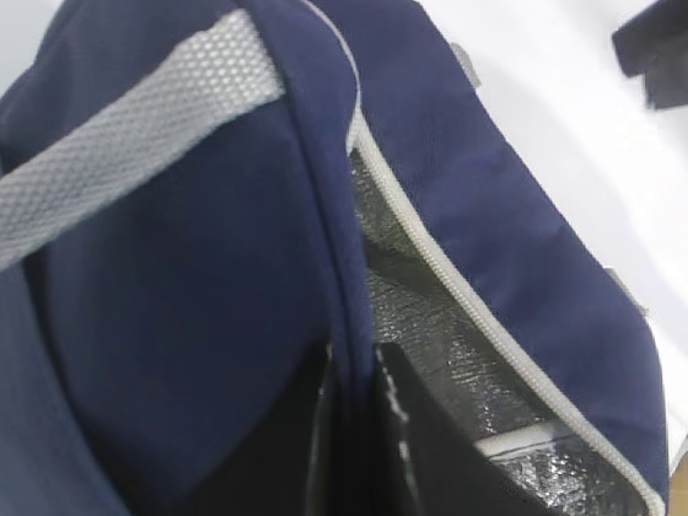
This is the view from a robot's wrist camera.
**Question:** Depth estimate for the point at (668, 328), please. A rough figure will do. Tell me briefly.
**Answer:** It's 51 cm away.

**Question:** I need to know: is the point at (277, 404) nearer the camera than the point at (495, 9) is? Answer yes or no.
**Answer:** Yes

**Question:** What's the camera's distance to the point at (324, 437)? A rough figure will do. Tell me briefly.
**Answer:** Around 9 cm.

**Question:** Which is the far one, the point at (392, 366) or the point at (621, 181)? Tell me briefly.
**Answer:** I'd go with the point at (621, 181).

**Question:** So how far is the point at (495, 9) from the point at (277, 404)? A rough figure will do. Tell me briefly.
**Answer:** Looks like 57 cm.

